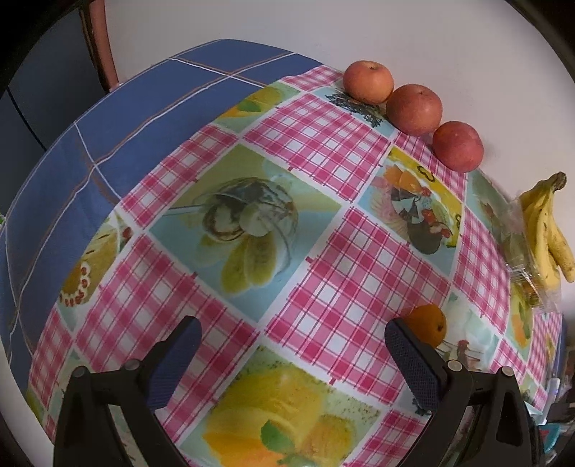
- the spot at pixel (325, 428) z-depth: 0.121 m
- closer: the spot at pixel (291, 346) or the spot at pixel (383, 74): the spot at pixel (291, 346)
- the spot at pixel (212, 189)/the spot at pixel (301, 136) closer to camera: the spot at pixel (212, 189)
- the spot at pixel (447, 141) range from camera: 0.199 m
